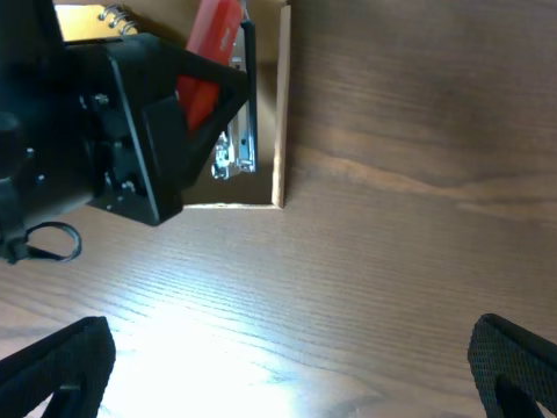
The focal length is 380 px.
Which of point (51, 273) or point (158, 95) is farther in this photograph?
point (51, 273)

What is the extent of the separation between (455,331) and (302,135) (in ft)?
0.730

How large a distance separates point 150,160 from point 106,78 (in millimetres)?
30

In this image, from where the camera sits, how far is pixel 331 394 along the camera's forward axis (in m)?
0.333

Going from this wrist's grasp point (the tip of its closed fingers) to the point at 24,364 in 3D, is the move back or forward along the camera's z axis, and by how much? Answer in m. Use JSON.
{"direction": "back", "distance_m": 0.025}

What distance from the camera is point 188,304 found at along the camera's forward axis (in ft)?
1.116

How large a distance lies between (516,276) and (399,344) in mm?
121

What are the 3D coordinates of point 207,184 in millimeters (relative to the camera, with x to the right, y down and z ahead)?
(-60, -21, 321)

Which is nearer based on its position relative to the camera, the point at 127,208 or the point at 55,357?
the point at 55,357

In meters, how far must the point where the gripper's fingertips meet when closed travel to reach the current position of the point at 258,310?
0.250

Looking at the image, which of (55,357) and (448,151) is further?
(448,151)

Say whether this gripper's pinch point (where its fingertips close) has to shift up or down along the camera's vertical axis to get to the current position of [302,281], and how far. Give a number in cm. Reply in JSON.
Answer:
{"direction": "down", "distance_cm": 3.0}

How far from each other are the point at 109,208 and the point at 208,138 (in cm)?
5.7

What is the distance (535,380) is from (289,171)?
282mm

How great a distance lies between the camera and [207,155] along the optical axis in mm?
185

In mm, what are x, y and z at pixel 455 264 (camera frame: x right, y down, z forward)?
(158, 49, 331)

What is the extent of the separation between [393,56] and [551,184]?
183mm

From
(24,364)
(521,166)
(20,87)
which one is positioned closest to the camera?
(24,364)

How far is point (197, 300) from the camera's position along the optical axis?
34.0cm

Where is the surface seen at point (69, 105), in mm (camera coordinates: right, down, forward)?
(-73, -36, 132)

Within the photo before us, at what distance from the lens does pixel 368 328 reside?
333mm

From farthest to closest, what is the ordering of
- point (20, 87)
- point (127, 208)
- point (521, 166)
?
1. point (521, 166)
2. point (127, 208)
3. point (20, 87)

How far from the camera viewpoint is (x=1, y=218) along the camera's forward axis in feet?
0.390

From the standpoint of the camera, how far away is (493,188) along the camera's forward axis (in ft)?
1.087

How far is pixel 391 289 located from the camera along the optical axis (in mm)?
333

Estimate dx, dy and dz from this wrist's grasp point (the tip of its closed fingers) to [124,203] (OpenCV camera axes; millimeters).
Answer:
(-64, -37, 57)

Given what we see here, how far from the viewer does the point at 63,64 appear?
13.3 centimetres
